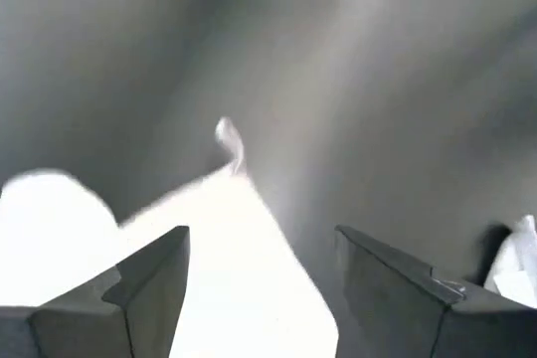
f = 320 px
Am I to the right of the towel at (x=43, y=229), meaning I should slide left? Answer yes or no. yes
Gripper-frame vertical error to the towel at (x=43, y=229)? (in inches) down by 1.5 in
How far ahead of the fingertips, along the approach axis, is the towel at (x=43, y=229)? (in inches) 3.1 in
